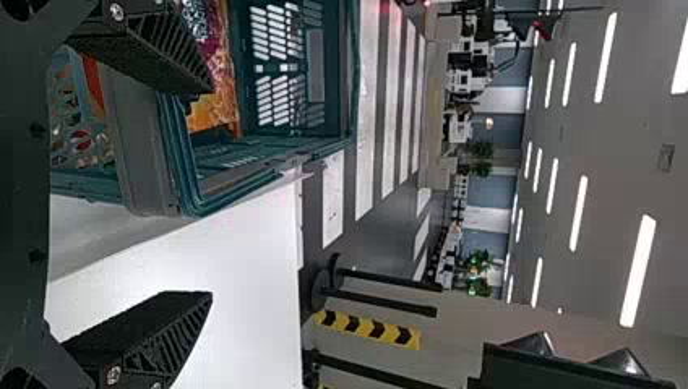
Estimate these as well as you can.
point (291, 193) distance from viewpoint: 64 cm
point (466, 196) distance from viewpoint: 1438 cm
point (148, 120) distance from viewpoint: 19 cm
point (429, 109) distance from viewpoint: 678 cm
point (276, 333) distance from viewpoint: 64 cm
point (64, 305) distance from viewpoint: 30 cm
